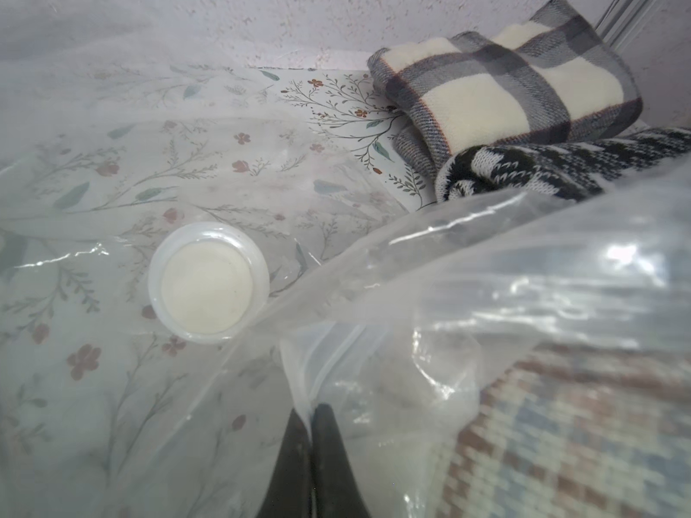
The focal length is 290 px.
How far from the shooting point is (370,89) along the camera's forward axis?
0.372m

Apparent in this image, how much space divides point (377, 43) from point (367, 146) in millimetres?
218

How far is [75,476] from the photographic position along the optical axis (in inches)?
4.55

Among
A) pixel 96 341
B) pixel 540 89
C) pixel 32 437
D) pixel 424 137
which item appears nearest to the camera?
pixel 32 437

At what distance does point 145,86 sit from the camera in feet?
0.937

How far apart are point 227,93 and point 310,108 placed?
92mm

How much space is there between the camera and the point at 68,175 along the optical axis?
0.670 ft

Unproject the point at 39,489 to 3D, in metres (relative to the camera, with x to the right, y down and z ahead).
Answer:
(-0.129, 0.091, 0.111)

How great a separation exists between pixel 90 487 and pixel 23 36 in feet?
1.362

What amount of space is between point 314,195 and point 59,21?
12.91 inches

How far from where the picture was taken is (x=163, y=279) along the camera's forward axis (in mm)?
170

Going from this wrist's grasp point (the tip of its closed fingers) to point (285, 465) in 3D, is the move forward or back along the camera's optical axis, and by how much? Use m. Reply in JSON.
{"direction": "back", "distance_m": 0.025}

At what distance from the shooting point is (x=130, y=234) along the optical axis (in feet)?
0.620

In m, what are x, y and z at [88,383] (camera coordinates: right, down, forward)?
(-0.129, 0.059, 0.135)

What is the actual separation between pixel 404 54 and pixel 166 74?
10.23 inches

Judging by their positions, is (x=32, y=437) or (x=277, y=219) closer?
(x=32, y=437)

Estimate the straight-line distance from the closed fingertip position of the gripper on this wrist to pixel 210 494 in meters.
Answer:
0.082

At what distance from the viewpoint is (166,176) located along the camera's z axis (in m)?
0.225

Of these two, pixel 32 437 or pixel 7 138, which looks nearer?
pixel 32 437

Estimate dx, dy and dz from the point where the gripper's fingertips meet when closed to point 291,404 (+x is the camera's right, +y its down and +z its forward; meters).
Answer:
(-0.020, 0.022, 0.055)

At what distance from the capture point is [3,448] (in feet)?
0.375

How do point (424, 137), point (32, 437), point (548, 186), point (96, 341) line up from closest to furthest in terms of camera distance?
point (32, 437) < point (96, 341) < point (548, 186) < point (424, 137)

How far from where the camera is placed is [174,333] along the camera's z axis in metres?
0.157

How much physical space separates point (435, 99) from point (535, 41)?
17.1 cm

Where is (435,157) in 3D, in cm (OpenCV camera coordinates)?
(7.6, -8.4, 26.1)

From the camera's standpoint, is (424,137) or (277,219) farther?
(424,137)

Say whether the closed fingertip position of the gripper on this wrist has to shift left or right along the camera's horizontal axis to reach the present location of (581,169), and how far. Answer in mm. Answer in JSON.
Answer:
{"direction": "right", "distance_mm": 174}
